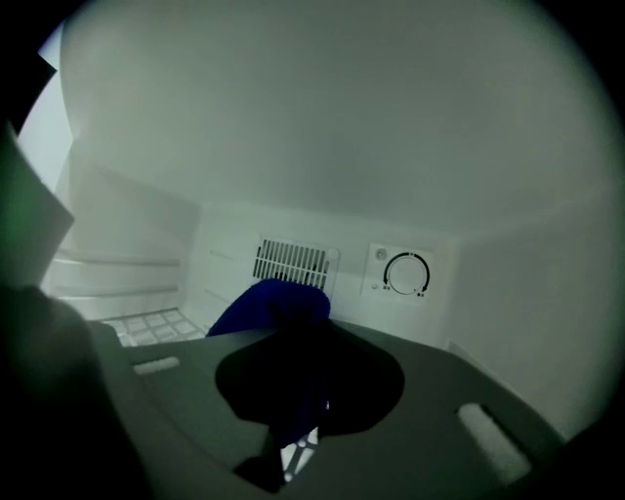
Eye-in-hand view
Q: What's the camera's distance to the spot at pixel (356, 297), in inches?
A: 5.3 inches
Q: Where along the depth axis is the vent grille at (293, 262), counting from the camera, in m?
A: 0.155 metres
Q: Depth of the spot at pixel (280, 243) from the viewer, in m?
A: 0.161 metres
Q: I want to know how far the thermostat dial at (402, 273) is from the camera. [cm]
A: 12.5 centimetres
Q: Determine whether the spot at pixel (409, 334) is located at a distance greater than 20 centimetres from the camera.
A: no
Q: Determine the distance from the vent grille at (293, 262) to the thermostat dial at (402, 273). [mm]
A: 110 millimetres
